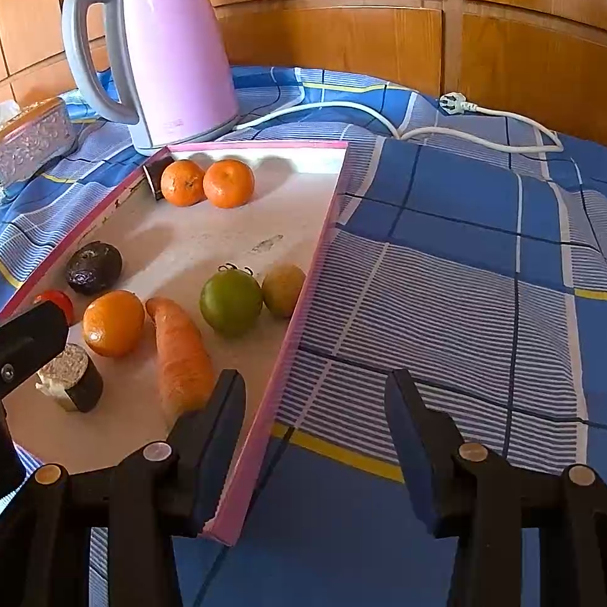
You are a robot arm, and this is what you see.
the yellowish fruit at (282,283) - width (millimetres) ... 21
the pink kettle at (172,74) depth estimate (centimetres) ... 35.1
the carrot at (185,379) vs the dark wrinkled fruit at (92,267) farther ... dark wrinkled fruit
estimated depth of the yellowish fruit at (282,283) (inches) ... 7.8
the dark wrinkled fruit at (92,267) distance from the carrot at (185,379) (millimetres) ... 130
